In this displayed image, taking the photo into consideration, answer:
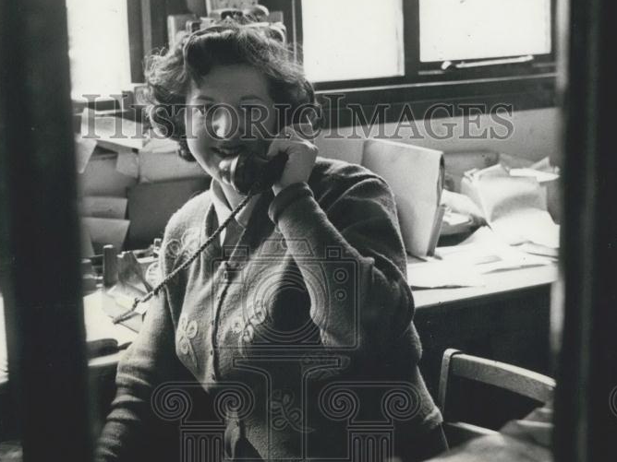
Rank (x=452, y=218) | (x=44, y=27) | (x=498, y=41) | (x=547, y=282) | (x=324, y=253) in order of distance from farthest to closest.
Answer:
(x=498, y=41)
(x=452, y=218)
(x=547, y=282)
(x=324, y=253)
(x=44, y=27)

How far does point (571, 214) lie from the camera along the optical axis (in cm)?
57

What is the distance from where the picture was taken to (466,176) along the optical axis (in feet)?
9.04

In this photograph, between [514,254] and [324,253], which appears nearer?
[324,253]

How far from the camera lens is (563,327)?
23.2 inches

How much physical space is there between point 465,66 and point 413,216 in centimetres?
78

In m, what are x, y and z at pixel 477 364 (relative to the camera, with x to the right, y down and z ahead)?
(0.29, 0.23, 1.66)

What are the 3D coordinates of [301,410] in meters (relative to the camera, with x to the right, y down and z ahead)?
(-0.01, 0.31, 1.64)

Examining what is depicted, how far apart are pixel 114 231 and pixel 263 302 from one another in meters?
0.88

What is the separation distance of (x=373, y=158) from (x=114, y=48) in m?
0.74

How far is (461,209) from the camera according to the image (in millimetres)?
2652

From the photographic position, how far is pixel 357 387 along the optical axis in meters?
1.69

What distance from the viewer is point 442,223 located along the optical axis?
2527mm

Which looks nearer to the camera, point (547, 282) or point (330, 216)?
point (330, 216)

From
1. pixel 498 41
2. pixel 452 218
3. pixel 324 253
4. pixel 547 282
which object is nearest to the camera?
pixel 324 253

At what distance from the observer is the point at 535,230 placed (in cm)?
256

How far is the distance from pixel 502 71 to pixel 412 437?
167 centimetres

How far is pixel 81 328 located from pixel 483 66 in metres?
2.69

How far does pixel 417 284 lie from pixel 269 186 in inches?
22.8

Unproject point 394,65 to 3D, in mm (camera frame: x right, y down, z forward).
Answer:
(261, -500, 2920)

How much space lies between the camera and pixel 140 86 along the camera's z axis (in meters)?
2.42

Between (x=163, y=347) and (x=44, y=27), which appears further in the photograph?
(x=163, y=347)

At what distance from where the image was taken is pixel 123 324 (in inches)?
76.9
